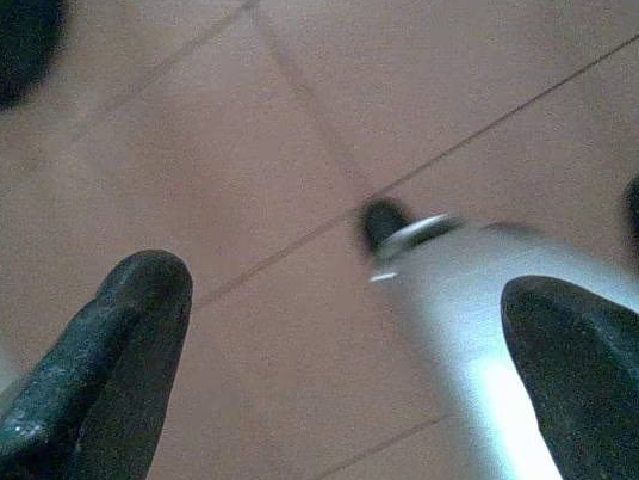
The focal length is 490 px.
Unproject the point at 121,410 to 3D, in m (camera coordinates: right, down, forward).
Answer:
(-0.028, 0.024, 0.066)

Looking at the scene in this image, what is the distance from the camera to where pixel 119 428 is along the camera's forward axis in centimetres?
6.7

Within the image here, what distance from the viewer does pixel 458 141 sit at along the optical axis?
1.986ft

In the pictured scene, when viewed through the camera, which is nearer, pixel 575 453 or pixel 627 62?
pixel 575 453

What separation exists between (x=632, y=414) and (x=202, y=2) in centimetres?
68.9

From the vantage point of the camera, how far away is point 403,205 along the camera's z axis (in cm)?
61.9

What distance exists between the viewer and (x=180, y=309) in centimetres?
9.4

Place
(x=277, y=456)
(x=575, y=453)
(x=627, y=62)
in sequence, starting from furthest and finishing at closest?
(x=277, y=456)
(x=627, y=62)
(x=575, y=453)

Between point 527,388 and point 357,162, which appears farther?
point 357,162

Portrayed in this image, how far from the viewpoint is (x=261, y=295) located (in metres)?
0.657

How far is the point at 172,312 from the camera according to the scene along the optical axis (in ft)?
0.289

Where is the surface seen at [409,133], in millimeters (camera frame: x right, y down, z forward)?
(112, -133, 610)

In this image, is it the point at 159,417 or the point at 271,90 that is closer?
the point at 159,417

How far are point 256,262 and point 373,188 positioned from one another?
18.3 centimetres

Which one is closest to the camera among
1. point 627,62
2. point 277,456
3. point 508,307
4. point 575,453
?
point 575,453

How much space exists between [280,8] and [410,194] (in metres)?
0.286

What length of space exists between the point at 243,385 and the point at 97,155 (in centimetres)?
38.3

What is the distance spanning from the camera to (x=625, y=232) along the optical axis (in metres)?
0.585

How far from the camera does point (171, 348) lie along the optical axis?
8.9 cm

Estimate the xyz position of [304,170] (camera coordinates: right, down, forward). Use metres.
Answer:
(-0.020, -0.090, 0.632)

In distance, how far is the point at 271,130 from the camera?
25.06 inches

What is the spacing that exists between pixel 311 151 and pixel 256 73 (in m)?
0.124
